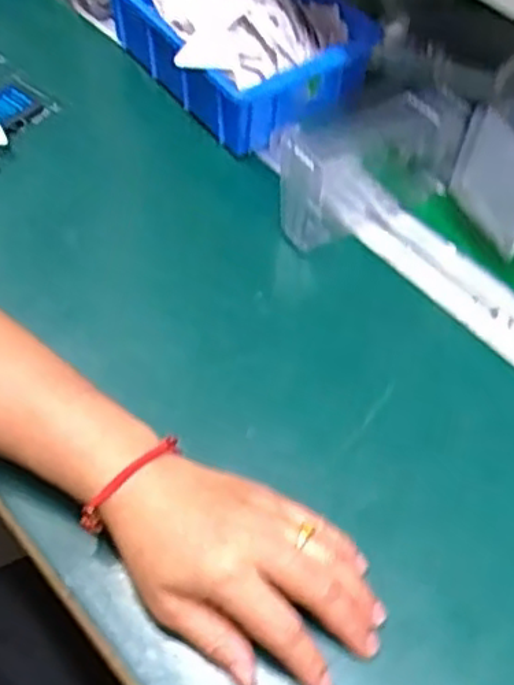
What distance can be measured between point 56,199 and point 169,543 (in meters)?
0.316

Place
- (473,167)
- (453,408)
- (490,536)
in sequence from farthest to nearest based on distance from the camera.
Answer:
(473,167)
(453,408)
(490,536)

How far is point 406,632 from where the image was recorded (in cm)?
41.9

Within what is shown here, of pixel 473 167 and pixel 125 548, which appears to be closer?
pixel 125 548

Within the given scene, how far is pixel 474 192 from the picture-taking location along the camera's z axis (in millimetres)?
561

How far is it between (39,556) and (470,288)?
33.0 cm

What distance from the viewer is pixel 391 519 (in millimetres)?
464

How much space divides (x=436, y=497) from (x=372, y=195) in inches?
8.96

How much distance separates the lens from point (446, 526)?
458 mm

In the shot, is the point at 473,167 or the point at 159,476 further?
the point at 473,167

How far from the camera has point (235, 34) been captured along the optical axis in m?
0.603

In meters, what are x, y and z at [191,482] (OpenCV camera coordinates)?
(-0.035, 0.075, 0.428)

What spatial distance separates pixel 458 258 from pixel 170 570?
1.008 feet

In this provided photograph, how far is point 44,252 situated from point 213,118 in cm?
16.2

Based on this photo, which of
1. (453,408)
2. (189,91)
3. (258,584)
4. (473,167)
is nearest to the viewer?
(258,584)

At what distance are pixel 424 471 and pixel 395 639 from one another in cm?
10.3

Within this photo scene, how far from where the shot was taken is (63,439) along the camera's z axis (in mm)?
429

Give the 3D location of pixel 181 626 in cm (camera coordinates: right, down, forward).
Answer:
(-3.8, 14.2, 40.1)

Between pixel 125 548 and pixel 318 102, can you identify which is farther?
pixel 318 102

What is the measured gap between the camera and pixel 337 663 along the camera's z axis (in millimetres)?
414

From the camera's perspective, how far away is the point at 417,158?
0.606m

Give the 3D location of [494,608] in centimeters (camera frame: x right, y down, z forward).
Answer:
(12.3, 13.9, 42.2)

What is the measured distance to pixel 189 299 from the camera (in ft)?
1.796
